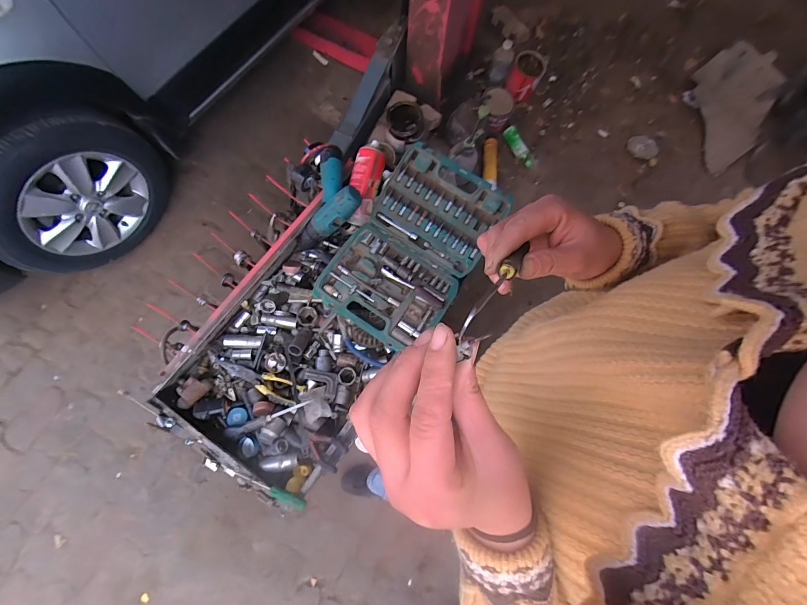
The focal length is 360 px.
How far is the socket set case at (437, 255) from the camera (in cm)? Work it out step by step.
Edges: (467, 171), (359, 328)
True size ~ 39.1 cm
Size in pixels = sqrt((467 - 359)**2 + (328 - 171)**2) = 191 px
Depth = focal length * true size / size in pixels = 360 * 39.1 / 191 = 73.7 cm
